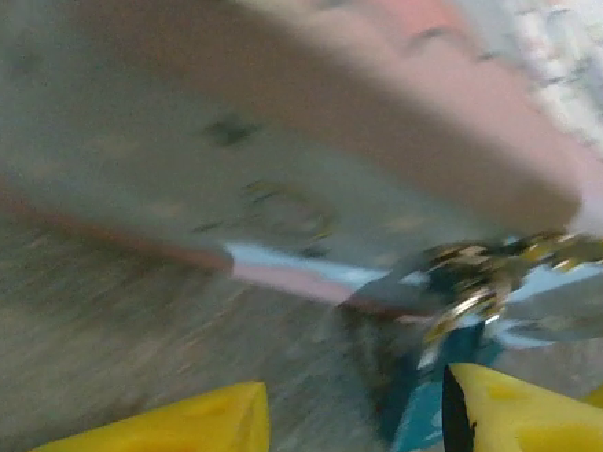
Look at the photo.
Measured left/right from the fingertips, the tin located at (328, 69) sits 0.003 m to the left.
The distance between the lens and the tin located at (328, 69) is 0.051 m.
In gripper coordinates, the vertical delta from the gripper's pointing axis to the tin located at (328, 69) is 0.060 m up.
